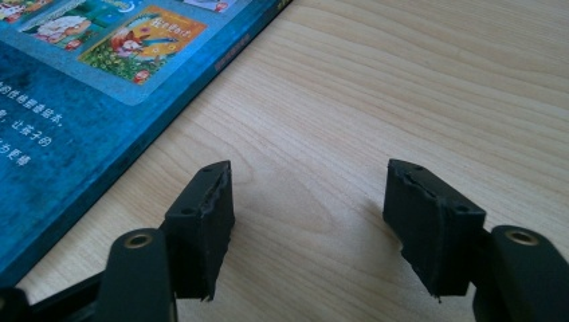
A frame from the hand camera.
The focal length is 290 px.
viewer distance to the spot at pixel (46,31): 7.0 in
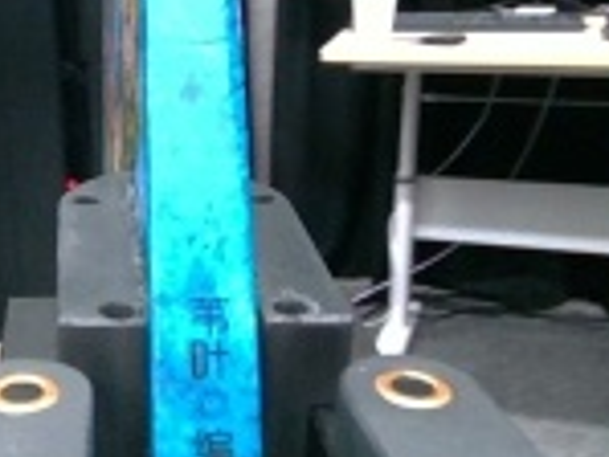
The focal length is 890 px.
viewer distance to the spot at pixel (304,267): 3.5 in
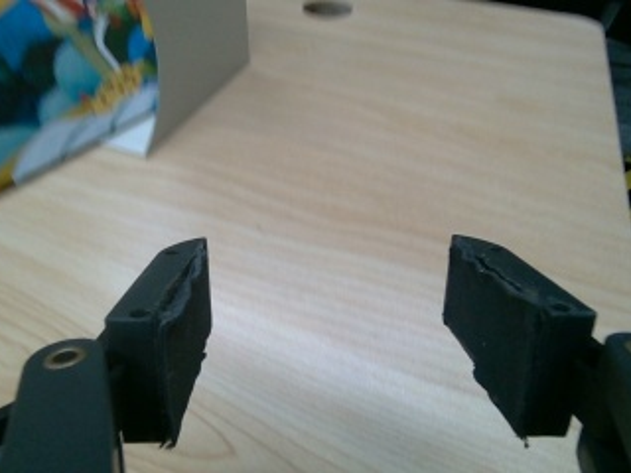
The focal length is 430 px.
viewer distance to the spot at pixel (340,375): 7.4 in
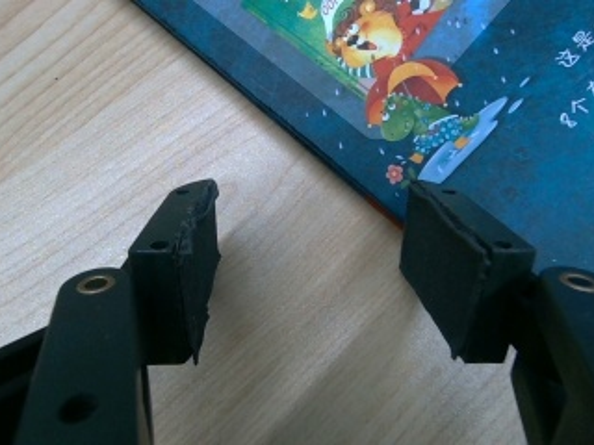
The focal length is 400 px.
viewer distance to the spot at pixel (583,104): 4.4 in
